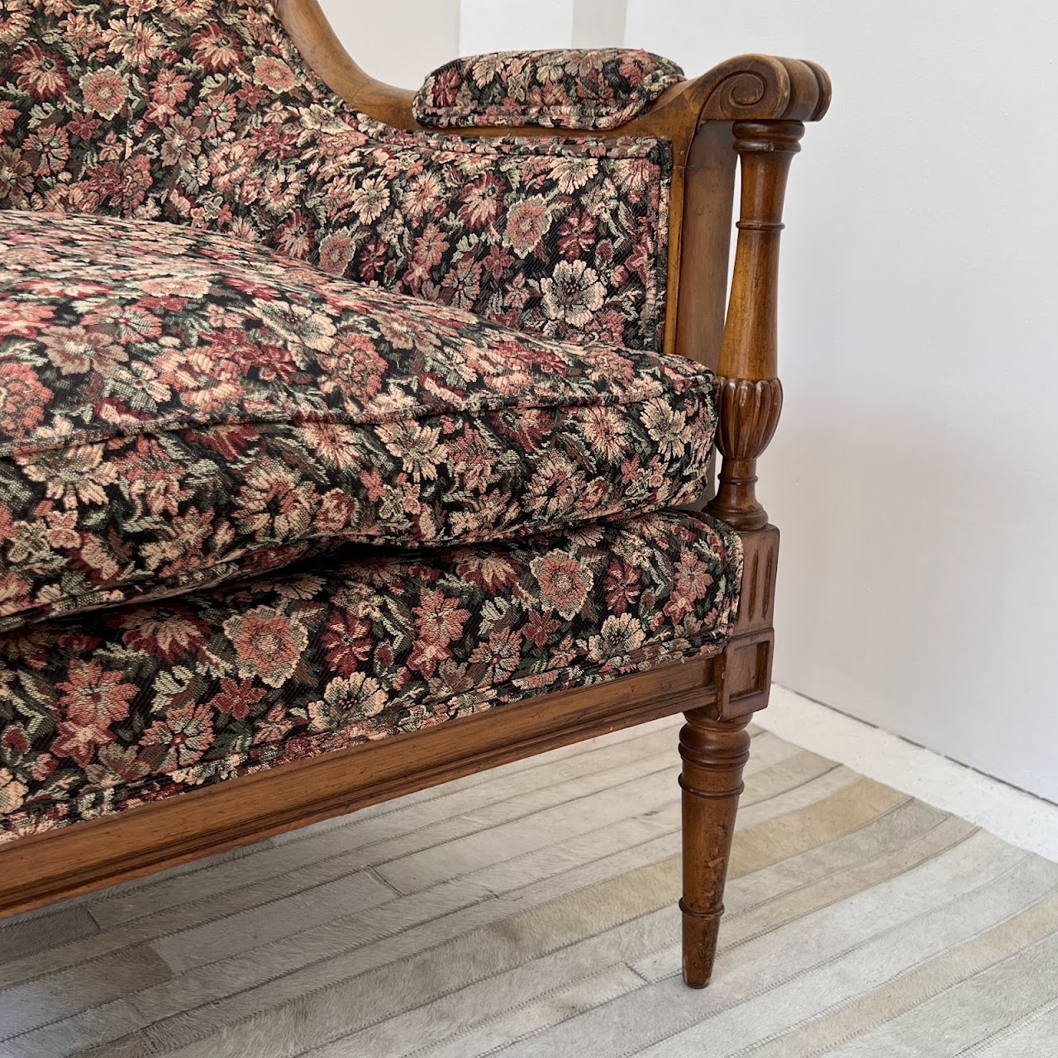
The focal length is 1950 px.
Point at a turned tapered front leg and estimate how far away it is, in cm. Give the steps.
Location: (707, 831)
Edge pixels: (696, 987), (715, 721)
Size in pixels = sqrt((715 - 696)**2 + (987 - 721)**2) = 267 px
True size ~ 17.5 cm
Distance = focal length * true size / size in pixels = 1950 * 17.5 / 267 = 127.8 cm
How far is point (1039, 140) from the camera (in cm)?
148.5
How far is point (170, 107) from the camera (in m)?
1.409
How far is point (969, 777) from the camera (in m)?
1.611
